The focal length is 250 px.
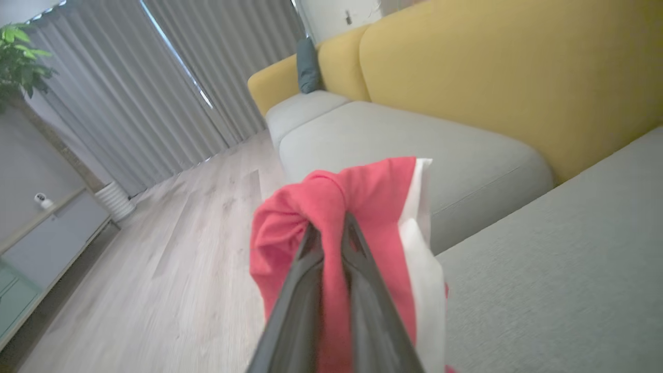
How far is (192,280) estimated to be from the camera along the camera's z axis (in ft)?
4.197

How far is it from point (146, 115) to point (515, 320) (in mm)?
3874

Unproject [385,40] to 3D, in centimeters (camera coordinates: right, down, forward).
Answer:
(23.1, -66.8, 106.2)

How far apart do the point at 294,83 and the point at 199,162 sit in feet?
6.109

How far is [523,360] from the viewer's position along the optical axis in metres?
0.249

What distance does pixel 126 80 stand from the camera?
2825mm

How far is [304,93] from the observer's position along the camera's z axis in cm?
216.5

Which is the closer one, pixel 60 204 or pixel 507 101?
pixel 507 101

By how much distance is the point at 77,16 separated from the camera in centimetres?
246.6

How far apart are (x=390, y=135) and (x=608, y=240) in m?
0.612

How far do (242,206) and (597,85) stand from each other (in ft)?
5.691

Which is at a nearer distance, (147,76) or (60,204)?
(60,204)

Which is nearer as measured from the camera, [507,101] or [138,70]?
[507,101]

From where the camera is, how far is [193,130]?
3.253 metres

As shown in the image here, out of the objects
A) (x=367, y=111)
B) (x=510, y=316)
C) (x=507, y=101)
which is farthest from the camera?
(x=367, y=111)

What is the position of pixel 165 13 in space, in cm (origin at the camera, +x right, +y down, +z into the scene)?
(-183.3, -204.2, 268.3)

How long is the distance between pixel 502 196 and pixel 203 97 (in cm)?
348.9

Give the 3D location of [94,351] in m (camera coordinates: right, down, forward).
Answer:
(-1.117, 0.726, 1.120)

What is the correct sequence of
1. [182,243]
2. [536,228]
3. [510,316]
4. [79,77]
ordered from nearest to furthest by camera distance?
[510,316] → [536,228] → [182,243] → [79,77]

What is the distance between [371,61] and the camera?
4.084 ft

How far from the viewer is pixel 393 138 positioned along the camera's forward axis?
2.668 ft

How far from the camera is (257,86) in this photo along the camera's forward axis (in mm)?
2439

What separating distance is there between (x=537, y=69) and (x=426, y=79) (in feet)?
1.379
